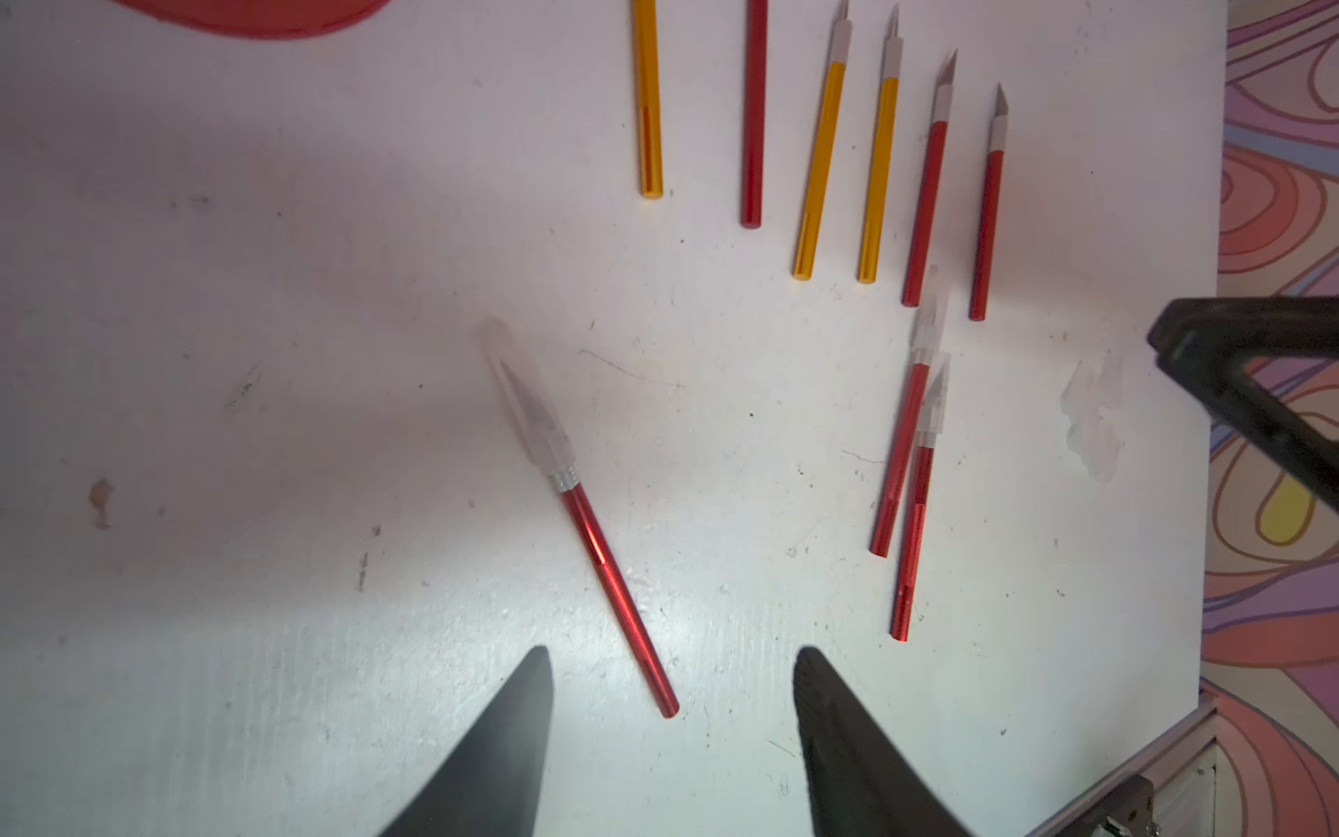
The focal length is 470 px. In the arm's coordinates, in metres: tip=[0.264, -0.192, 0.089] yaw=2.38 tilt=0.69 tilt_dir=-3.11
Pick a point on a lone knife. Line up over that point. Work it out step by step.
Lone knife: pixel (604, 577)
Going straight down, the gripper lands at: (562, 570)
Gap right in the picture ≈ 0.013 m
Gap up in the picture ≈ -0.002 m
Picture right, in the arm's axes = (cos(yaw), sin(yaw)) = (cos(2.38), sin(2.38)) = (-0.724, 0.690)
Picture up, in the arm's axes = (-sin(yaw), cos(yaw)) = (-0.690, -0.724)
Move = gap right * picture right + gap up * picture up = 0.013 * (-0.724, 0.690) + (-0.002) * (-0.690, -0.724) = (-0.008, 0.010) m
Goal = tip + move = (0.264, -0.192) + (-0.008, 0.010) = (0.256, -0.182) m
Distance to move = sqrt((-0.008)^2 + 0.010^2) = 0.013 m
Lined up before the move (within 0.02 m)? 0.013 < 0.02, so yes
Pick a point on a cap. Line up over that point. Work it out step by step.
Cap: pixel (533, 406)
Going straight down, the gripper lands at: (562, 570)
Gap right in the picture ≈ -0.010 m
Gap up in the picture ≈ 0.053 m
Picture right, in the arm's axes = (cos(yaw), sin(yaw)) = (cos(2.38), sin(2.38)) = (-0.724, 0.690)
Picture up, in the arm's axes = (-sin(yaw), cos(yaw)) = (-0.690, -0.724)
Move = gap right * picture right + gap up * picture up = -0.010 * (-0.724, 0.690) + 0.053 * (-0.690, -0.724) = (-0.029, -0.045) m
Goal = tip + move = (0.264, -0.192) + (-0.029, -0.045) = (0.235, -0.237) m
Distance to move = sqrt((-0.029)^2 + (-0.045)^2) = 0.054 m
Lined up before the move (within 0.02 m)? 0.054 >= 0.02, so no
